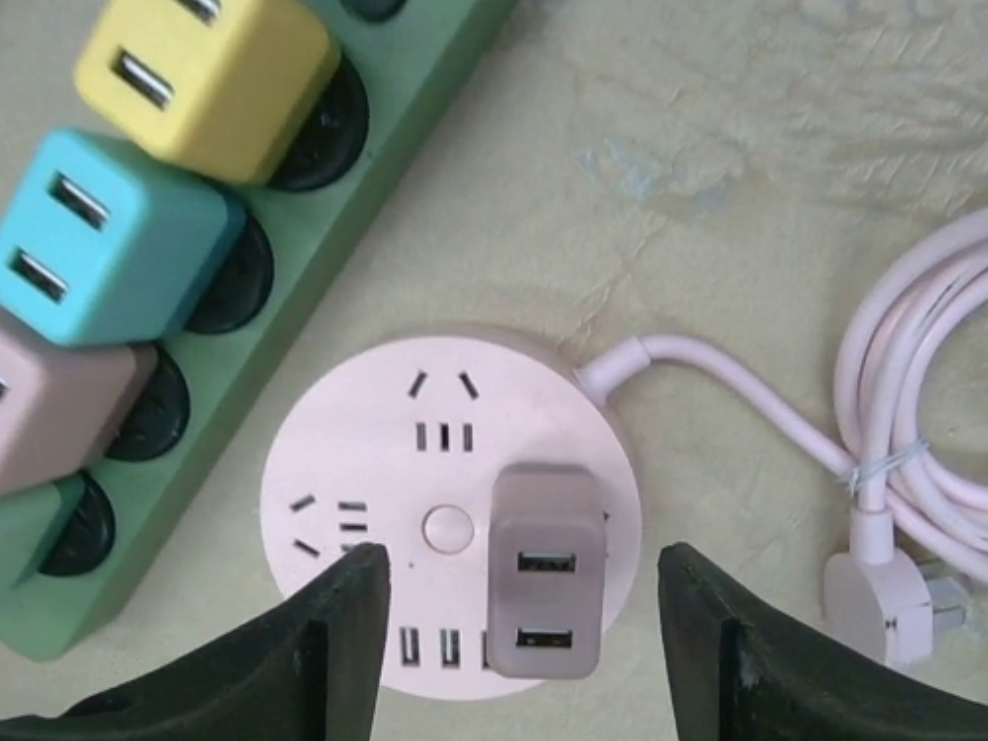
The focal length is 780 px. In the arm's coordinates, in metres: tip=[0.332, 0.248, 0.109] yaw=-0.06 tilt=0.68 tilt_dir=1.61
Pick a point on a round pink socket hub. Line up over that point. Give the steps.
Round pink socket hub: pixel (382, 469)
Going straight down, the gripper lands at: (533, 528)
Error right in the image ≈ -0.045 m
Error up in the image ≈ 0.004 m
Image right, in the arm's axes = (cos(yaw), sin(yaw)) = (cos(-0.06), sin(-0.06)) = (0.998, -0.060)
Image up, in the arm's axes = (-sin(yaw), cos(yaw)) = (0.060, 0.998)
Move = error right × image right + error up × image up = -0.045 × (0.998, -0.060) + 0.004 × (0.060, 0.998) = (-0.045, 0.007) m
Goal = tip + move = (0.332, 0.248) + (-0.045, 0.007) = (0.287, 0.255) m
Length of the move = √((-0.045)² + 0.007²) = 0.046 m
Lined up already (within 0.02 m)? 0.046 ≥ 0.02, so no
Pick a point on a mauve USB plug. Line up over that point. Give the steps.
Mauve USB plug: pixel (542, 570)
Going straight down, the gripper lands at: (533, 528)
Error right in the image ≈ 0.002 m
Error up in the image ≈ -0.010 m
Image right, in the arm's axes = (cos(yaw), sin(yaw)) = (cos(-0.06), sin(-0.06)) = (0.998, -0.060)
Image up, in the arm's axes = (-sin(yaw), cos(yaw)) = (0.060, 0.998)
Move = error right × image right + error up × image up = 0.002 × (0.998, -0.060) + (-0.010) × (0.060, 0.998) = (0.001, -0.010) m
Goal = tip + move = (0.332, 0.248) + (0.001, -0.010) = (0.333, 0.238) m
Length of the move = √(0.001² + (-0.010)²) = 0.010 m
Lined up already (within 0.02 m)? 0.010 < 0.02, so yes
